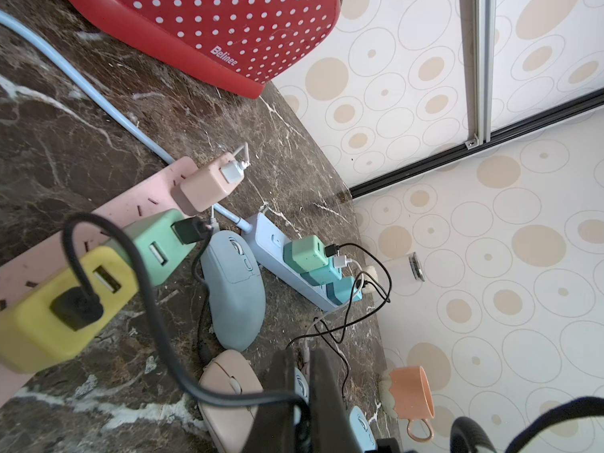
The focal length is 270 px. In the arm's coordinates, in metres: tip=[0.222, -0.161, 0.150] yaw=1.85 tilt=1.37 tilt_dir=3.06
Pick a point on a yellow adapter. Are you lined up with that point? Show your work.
Yellow adapter: at (31, 340)
Going straight down, the gripper lands at: (76, 397)
Error right in the picture ≈ -0.053 m
Error up in the picture ≈ 0.006 m
Picture right, in the arm's axes = (cos(yaw), sin(yaw)) = (cos(1.85), sin(1.85)) = (-0.276, 0.961)
Picture up, in the arm's axes = (-sin(yaw), cos(yaw)) = (-0.961, -0.276)
Move = error right · picture right + error up · picture up = -0.053 · (-0.276, 0.961) + 0.006 · (-0.961, -0.276) = (0.009, -0.053) m
New position = tip + move = (0.222, -0.161) + (0.009, -0.053) = (0.231, -0.214) m
Distance to move = √(0.009² + (-0.053)²) = 0.054 m
Lined up (within 0.02 m)? 0.054 ≥ 0.02, so no
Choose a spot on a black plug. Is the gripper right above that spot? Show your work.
Black plug: at (79, 308)
Going straight down, the gripper lands at: (76, 397)
Error right in the picture ≈ -0.050 m
Error up in the picture ≈ 0.013 m
Picture right, in the arm's axes = (cos(yaw), sin(yaw)) = (cos(1.85), sin(1.85)) = (-0.276, 0.961)
Picture up, in the arm's axes = (-sin(yaw), cos(yaw)) = (-0.961, -0.276)
Move = error right · picture right + error up · picture up = -0.050 · (-0.276, 0.961) + 0.013 · (-0.961, -0.276) = (0.001, -0.052) m
New position = tip + move = (0.222, -0.161) + (0.001, -0.052) = (0.223, -0.213) m
Distance to move = √(0.001² + (-0.052)²) = 0.052 m
Lined up (within 0.02 m)? 0.052 ≥ 0.02, so no
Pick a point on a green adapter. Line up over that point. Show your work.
Green adapter: at (161, 248)
Going straight down, the gripper lands at: (76, 397)
Error right in the picture ≈ -0.023 m (measured in the arm's xy plane; from this camera angle, the point appears right of the landing spot)
Error up in the picture ≈ 0.054 m
Picture right, in the arm's axes = (cos(yaw), sin(yaw)) = (cos(1.85), sin(1.85)) = (-0.276, 0.961)
Picture up, in the arm's axes = (-sin(yaw), cos(yaw)) = (-0.961, -0.276)
Move = error right · picture right + error up · picture up = -0.023 · (-0.276, 0.961) + 0.054 · (-0.961, -0.276) = (-0.046, -0.037) m
New position = tip + move = (0.222, -0.161) + (-0.046, -0.037) = (0.176, -0.198) m
Distance to move = √((-0.046)² + (-0.037)²) = 0.059 m
Already lined up (within 0.02 m)? 0.059 ≥ 0.02, so no
